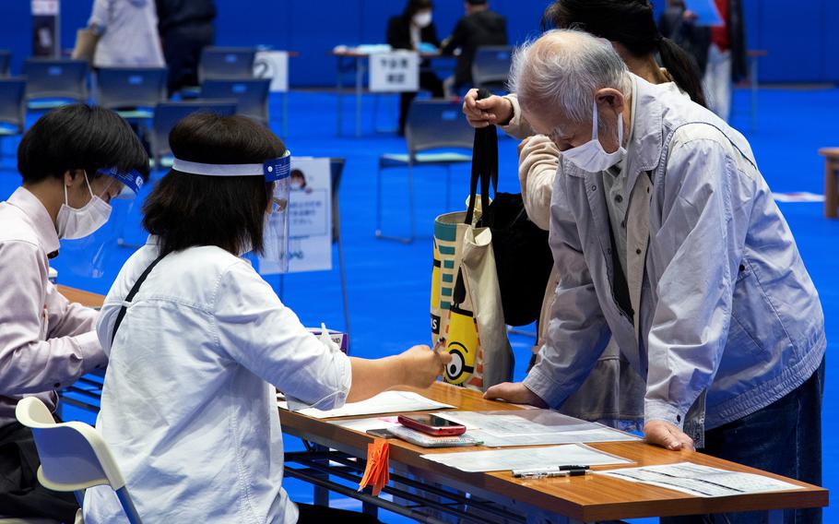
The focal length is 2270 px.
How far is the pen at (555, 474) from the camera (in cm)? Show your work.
Opposite edges: (512, 475), (589, 471)
Actual size across the line of sight ≈ 14.1 cm
Size in pixels = √((589 − 512)² + (475 − 471)²) = 77 px
Depth = focal length × actual size / size in pixels = 2270 × 14.1 / 77 = 415.7 cm
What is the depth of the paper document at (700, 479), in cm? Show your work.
Opposite edges: (595, 471), (803, 488)
Actual size across the line of sight ≈ 37.8 cm
Size in pixels = √((803 − 595)² + (488 − 471)²) = 209 px
Depth = focal length × actual size / size in pixels = 2270 × 37.8 / 209 = 410.6 cm
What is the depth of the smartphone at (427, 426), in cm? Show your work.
Opposite edges: (399, 415), (462, 434)
Actual size across the line of sight ≈ 13.8 cm
Size in pixels = √((462 − 399)² + (434 − 415)²) = 66 px
Depth = focal length × actual size / size in pixels = 2270 × 13.8 / 66 = 474.6 cm
